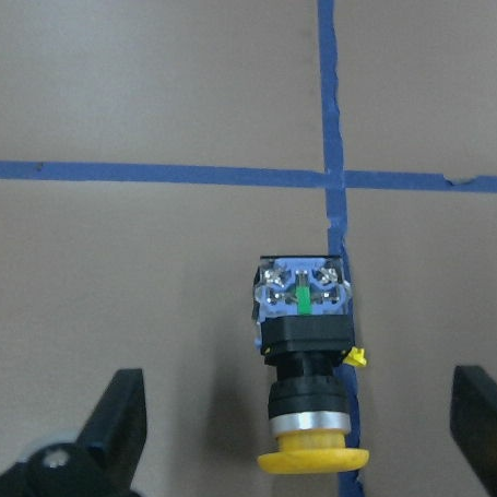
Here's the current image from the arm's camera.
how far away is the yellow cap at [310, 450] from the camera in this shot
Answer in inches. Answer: 6.7 in, roughly.
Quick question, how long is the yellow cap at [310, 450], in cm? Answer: around 3.0 cm
